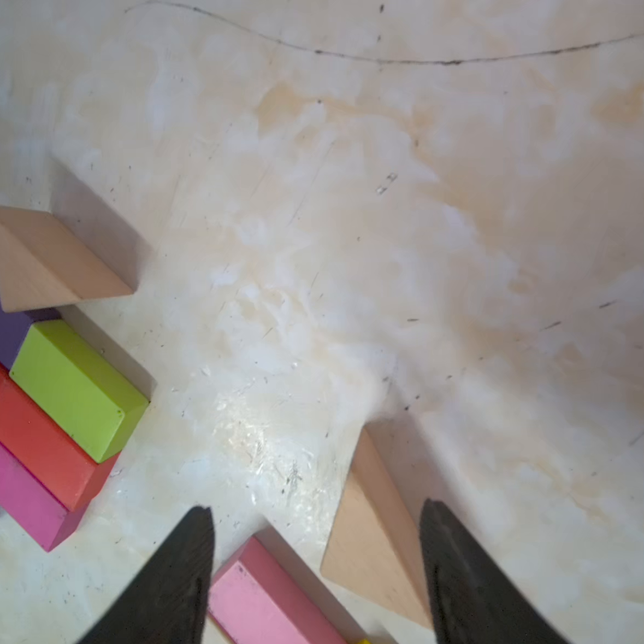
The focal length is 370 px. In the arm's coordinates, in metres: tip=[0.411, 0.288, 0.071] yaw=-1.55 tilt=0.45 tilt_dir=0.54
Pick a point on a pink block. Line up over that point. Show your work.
Pink block: pixel (274, 607)
Spot straight below the gripper: (349, 439)
Error right in the picture ≈ -0.027 m
Error up in the picture ≈ -0.063 m
Picture right, in the arm's axes = (cos(yaw), sin(yaw)) = (cos(-1.55), sin(-1.55)) = (0.021, -1.000)
Picture up, in the arm's axes = (-sin(yaw), cos(yaw)) = (1.000, 0.021)
Move = error right × picture right + error up × picture up = -0.027 × (0.021, -1.000) + (-0.063) × (1.000, 0.021) = (-0.064, 0.026) m
Goal = tip + move = (0.411, 0.288) + (-0.064, 0.026) = (0.347, 0.314) m
Distance to move = √((-0.064)² + 0.026²) = 0.069 m
Already lined up (within 0.02 m)? 0.069 ≥ 0.02, so no
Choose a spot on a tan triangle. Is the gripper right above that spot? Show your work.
Tan triangle: pixel (372, 539)
Spot straight below the gripper: (349, 439)
Error right in the picture ≈ 0.011 m
Error up in the picture ≈ -0.026 m
Picture right, in the arm's axes = (cos(yaw), sin(yaw)) = (cos(-1.55), sin(-1.55)) = (0.021, -1.000)
Picture up, in the arm's axes = (-sin(yaw), cos(yaw)) = (1.000, 0.021)
Move = error right × picture right + error up × picture up = 0.011 × (0.021, -1.000) + (-0.026) × (1.000, 0.021) = (-0.026, -0.012) m
Goal = tip + move = (0.411, 0.288) + (-0.026, -0.012) = (0.385, 0.276) m
Distance to move = √((-0.026)² + (-0.012)²) = 0.029 m
Lined up (within 0.02 m)? 0.029 ≥ 0.02, so no
